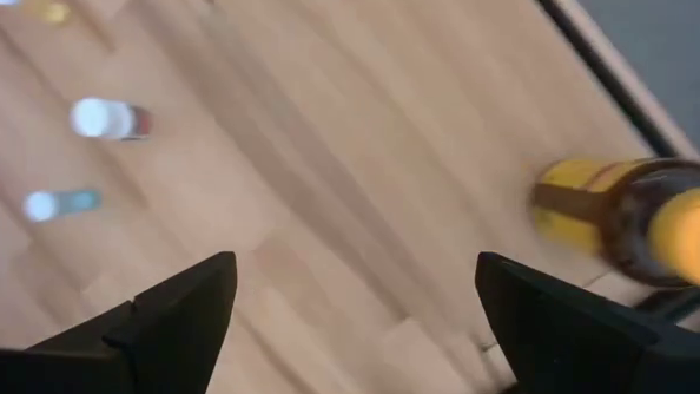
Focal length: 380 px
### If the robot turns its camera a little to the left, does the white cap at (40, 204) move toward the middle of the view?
Yes

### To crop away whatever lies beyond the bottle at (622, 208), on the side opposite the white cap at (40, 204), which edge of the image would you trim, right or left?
Right

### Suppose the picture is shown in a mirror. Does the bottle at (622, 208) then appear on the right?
No

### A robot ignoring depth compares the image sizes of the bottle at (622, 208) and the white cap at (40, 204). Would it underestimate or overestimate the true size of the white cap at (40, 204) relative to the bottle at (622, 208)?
Underestimate

